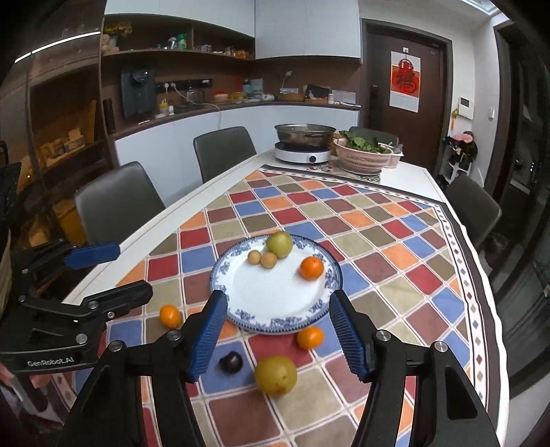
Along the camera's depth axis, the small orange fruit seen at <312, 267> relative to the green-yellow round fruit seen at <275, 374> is farther.
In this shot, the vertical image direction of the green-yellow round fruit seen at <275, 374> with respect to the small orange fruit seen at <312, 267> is down.
